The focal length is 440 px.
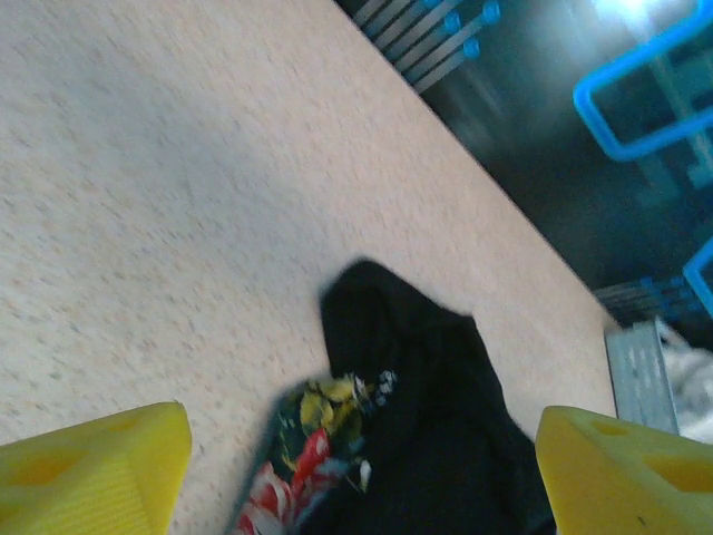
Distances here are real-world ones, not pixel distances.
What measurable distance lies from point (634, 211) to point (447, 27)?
37.5 cm

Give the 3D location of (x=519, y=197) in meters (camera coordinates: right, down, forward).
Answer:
(0.245, -0.104, 0.650)

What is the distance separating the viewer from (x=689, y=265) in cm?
66.8

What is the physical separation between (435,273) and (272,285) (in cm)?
20.6

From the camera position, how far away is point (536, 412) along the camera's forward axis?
21.04 inches

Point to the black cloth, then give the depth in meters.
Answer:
(446, 412), 0.353 meters

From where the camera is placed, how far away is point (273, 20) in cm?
41.2

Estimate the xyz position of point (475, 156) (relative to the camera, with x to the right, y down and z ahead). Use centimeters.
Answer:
(16.8, -15.6, 61.4)

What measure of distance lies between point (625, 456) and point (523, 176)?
1.989 ft

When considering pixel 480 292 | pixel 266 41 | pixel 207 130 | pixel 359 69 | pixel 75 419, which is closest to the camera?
pixel 75 419

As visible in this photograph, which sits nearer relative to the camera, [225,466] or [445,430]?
[225,466]

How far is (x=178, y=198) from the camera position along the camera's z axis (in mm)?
297

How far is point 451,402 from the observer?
1.187 ft

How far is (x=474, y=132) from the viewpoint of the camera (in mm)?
583

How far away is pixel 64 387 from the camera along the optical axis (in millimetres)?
225

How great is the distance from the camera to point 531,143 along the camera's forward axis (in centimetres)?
57.4

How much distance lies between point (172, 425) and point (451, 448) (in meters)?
0.284

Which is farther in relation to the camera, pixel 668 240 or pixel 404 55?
pixel 668 240
